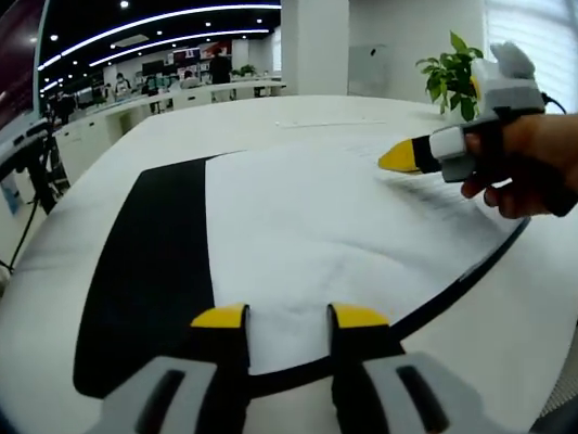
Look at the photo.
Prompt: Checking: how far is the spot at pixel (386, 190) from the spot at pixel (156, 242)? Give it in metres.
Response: 0.226

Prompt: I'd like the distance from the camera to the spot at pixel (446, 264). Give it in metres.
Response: 0.135

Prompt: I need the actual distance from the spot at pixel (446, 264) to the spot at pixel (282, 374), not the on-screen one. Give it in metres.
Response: 0.132

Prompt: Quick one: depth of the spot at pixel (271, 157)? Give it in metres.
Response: 0.302

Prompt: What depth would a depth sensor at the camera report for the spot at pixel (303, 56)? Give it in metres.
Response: 2.222

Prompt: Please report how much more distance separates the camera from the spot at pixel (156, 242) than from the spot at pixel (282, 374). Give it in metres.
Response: 0.078

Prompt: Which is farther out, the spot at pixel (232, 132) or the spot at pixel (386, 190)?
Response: spot at pixel (232, 132)

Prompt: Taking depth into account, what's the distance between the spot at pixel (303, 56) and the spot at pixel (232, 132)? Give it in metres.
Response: 2.494

